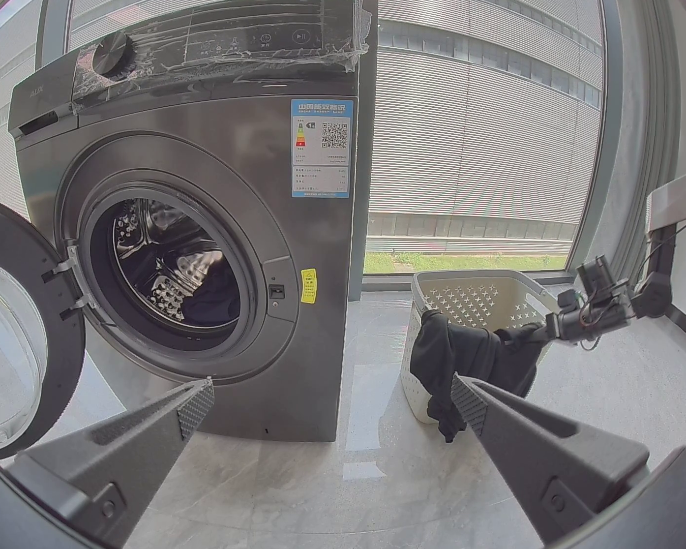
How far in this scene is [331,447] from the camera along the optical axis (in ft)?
1.886

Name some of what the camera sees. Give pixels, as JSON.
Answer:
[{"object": "drum", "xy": [185, 281]}]

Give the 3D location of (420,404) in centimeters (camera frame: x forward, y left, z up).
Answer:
(61.8, -20.2, -33.8)

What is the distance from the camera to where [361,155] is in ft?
2.771

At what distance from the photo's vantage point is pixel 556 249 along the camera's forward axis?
4.409ft

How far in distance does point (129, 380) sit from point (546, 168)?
1837mm

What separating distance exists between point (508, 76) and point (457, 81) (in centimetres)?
28.1

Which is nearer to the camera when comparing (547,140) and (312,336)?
(312,336)

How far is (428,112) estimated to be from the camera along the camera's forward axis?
890 millimetres

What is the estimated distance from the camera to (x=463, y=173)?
1036 mm

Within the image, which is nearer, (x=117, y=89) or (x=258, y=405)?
(x=117, y=89)

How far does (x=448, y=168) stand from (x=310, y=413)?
105.5 centimetres

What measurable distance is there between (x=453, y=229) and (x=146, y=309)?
123.8 cm

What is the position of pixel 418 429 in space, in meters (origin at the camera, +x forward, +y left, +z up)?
(0.623, -0.205, -0.419)

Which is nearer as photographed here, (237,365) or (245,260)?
(245,260)

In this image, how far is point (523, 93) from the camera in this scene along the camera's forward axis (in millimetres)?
855

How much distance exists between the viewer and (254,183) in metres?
0.271

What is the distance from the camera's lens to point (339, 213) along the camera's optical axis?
0.294 metres
